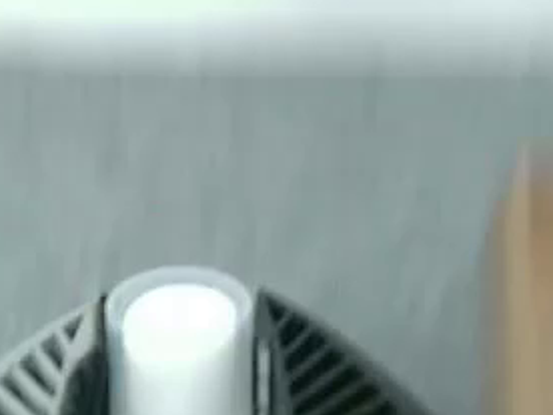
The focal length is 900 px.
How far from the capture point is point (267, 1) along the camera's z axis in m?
0.509

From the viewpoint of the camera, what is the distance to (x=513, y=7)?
0.524 m

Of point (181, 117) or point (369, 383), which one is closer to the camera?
point (369, 383)

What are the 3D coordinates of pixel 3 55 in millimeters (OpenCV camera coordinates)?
(-154, -86, 503)

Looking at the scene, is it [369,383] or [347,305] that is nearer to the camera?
[369,383]

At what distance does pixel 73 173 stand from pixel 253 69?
122 mm

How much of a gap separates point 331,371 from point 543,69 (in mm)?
441

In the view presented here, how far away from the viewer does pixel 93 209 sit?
43.8 centimetres

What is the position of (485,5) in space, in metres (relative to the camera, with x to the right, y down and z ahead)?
(0.119, -0.115, 0.522)

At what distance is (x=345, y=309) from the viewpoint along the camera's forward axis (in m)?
0.410

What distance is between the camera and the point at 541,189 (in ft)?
1.362

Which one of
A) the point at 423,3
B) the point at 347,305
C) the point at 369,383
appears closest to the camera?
the point at 369,383

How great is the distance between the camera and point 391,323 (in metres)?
0.407

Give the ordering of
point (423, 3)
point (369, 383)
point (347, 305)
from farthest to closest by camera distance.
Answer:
point (423, 3) → point (347, 305) → point (369, 383)

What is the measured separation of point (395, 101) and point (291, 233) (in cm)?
11.0

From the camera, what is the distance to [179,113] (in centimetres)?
48.2

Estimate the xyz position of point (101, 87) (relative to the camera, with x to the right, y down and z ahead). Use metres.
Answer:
(-0.096, -0.066, 0.492)

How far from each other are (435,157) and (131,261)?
0.550 feet

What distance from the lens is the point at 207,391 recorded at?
4.84 inches

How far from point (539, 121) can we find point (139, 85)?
0.714ft

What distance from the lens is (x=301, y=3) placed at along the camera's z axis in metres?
0.511

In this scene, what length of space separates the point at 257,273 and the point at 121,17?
0.603 feet
